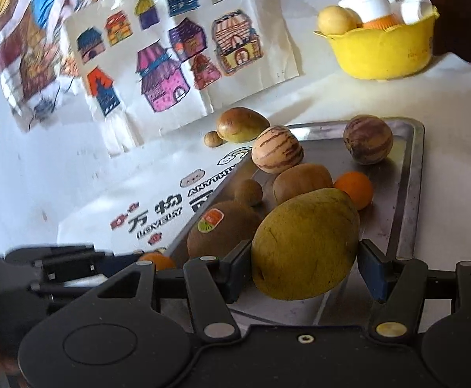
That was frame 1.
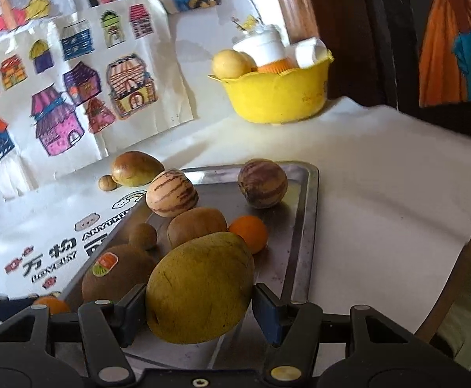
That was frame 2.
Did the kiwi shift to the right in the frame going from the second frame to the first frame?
yes

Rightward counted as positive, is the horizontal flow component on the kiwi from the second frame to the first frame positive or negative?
positive

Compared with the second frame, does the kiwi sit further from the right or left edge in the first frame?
left

